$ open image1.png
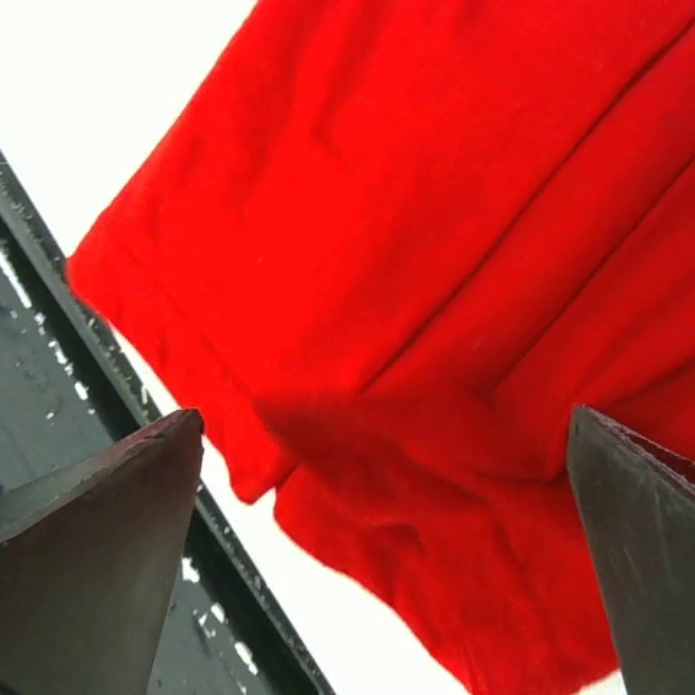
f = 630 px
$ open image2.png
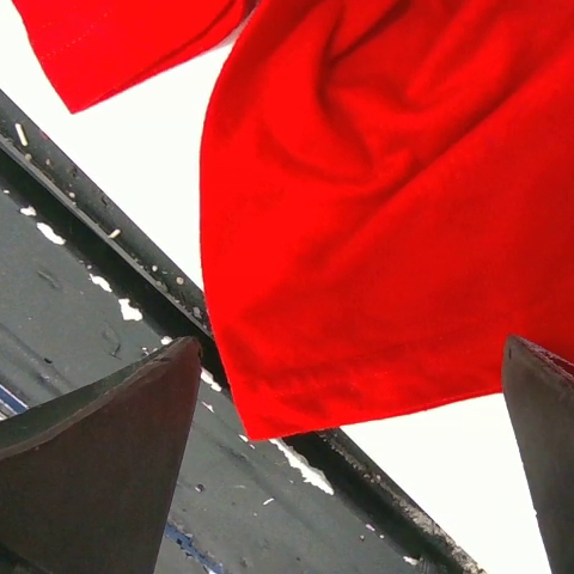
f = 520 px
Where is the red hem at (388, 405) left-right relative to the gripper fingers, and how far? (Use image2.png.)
right by 0.5 inches
